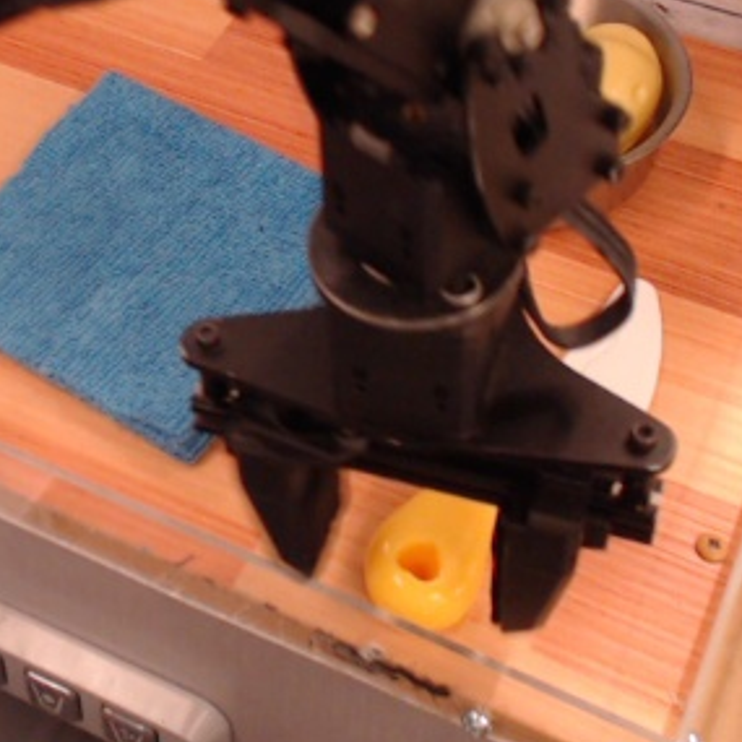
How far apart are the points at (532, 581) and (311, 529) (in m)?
0.054
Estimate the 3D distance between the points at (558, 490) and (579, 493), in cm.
0.4
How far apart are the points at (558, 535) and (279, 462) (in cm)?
6.0
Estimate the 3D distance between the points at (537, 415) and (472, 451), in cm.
1.6
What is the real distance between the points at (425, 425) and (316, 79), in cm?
7.8
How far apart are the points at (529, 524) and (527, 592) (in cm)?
2.5
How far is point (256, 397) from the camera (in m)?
0.341
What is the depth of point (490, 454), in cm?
31.4
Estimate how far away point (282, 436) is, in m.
0.338
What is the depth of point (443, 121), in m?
0.267
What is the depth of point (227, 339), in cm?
33.9
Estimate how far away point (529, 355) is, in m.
0.330
